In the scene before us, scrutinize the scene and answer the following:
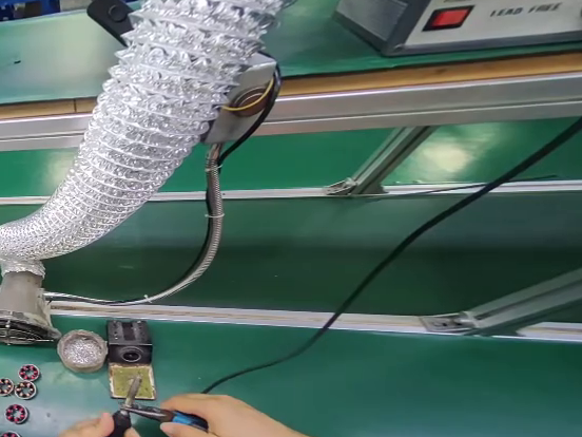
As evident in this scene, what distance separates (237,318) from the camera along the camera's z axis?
69.3 cm

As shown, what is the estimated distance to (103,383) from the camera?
508 mm

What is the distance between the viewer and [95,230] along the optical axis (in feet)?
1.085

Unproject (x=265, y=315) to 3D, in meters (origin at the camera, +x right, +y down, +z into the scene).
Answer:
(-0.019, 0.233, 0.741)

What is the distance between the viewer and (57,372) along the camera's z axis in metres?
0.479

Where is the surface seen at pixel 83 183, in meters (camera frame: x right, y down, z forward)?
(-0.144, -0.049, 0.275)

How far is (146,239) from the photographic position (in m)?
0.851

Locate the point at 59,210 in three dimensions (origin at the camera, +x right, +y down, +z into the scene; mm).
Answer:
(-188, -22, 305)

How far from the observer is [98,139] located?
24.7 centimetres

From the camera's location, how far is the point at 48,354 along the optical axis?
1.626 feet

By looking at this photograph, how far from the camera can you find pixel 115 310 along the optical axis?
58.8 centimetres

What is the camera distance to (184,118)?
0.248m
